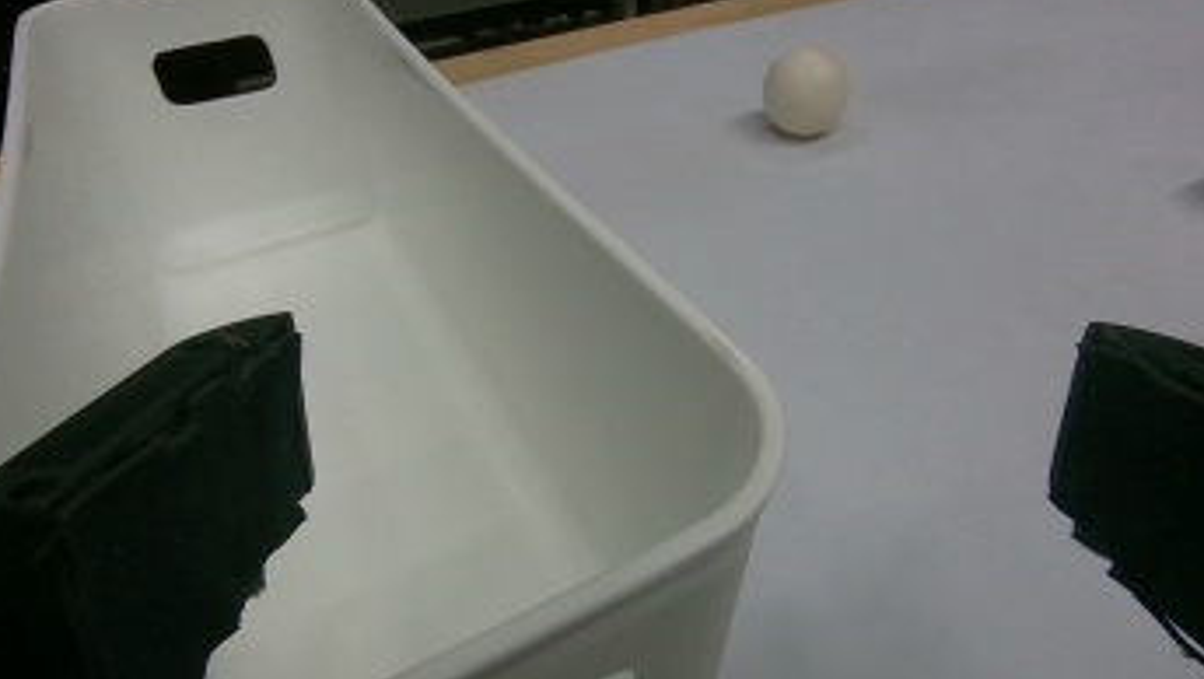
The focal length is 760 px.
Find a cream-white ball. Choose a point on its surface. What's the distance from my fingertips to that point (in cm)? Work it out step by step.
Where the fingertips would meet: pixel (673, 369), depth: about 11.4 cm
Cream-white ball: pixel (806, 82), depth: about 34.4 cm
Forward = object depth - fingertip depth = 34.4 - 11.4 = 23.0 cm
Right of the fingertips: about 8.0 cm
Down from the fingertips: about -11.5 cm
Total distance = sqrt(forward^2 + right^2 + down^2) = sqrt(23.0^2 + 8.0^2 + (-11.5)^2) = 26.9 cm
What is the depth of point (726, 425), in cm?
10.7
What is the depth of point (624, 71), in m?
0.437
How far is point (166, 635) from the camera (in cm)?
6.4
